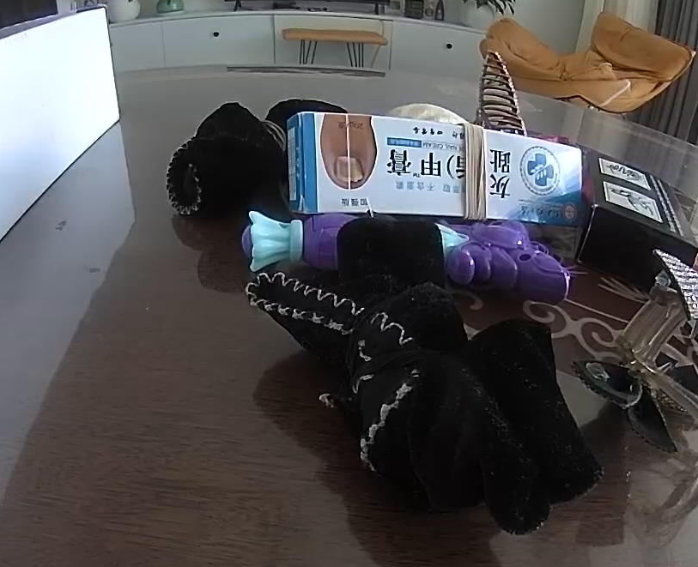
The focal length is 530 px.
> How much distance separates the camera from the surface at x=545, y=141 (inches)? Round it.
approx. 9 inches
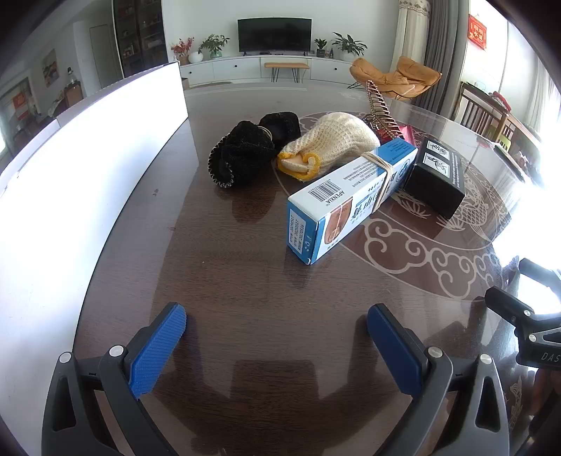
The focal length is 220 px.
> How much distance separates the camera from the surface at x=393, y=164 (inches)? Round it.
approx. 5 inches
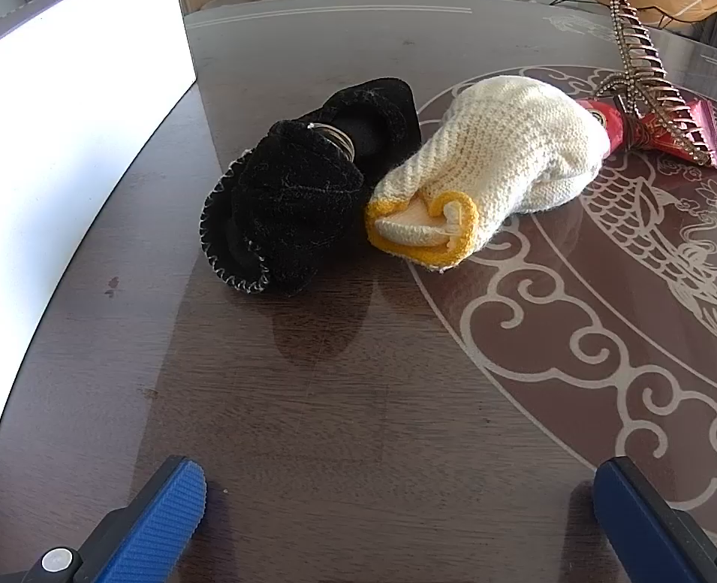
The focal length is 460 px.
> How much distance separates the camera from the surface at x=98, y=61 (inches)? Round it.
approx. 7 inches
